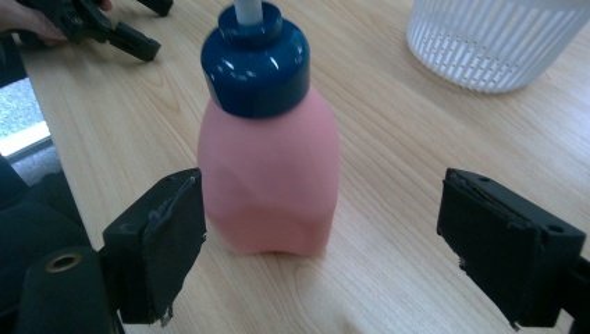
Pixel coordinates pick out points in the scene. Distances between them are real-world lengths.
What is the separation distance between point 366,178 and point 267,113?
0.13m

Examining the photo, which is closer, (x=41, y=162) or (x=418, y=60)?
(x=418, y=60)

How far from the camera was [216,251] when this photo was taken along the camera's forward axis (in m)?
0.19

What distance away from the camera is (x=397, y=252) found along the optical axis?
0.19 metres

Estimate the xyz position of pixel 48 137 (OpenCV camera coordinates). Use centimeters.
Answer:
(-91.8, -11.0, 111.9)

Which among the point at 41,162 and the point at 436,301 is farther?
the point at 41,162

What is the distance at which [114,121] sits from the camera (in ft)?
0.85

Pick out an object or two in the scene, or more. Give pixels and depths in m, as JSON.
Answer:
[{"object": "bottle", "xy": [267, 174], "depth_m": 0.119}]

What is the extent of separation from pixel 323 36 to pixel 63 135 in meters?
0.26

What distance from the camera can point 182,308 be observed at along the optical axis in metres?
0.17

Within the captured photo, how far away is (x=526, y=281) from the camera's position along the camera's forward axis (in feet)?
0.22

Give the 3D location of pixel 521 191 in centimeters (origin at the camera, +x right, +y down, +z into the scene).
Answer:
(15.8, 1.7, 20.9)

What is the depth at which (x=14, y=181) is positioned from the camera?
1.344 feet

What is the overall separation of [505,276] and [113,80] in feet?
1.10

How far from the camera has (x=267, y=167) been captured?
0.12 meters

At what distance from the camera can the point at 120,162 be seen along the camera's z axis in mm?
236

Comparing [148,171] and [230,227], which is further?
[148,171]

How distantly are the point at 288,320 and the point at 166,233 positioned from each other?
12.4cm
